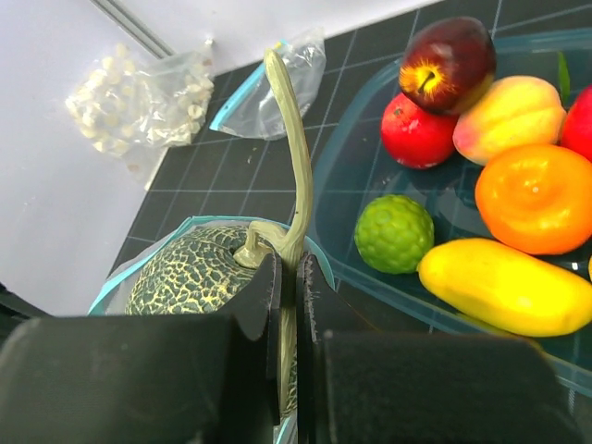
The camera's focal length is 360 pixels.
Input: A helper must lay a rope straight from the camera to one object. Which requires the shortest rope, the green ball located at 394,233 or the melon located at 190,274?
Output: the melon
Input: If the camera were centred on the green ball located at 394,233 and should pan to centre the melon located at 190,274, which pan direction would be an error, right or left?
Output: right
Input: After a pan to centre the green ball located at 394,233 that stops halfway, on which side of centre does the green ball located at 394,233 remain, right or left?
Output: right
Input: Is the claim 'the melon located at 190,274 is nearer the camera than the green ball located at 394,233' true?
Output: yes
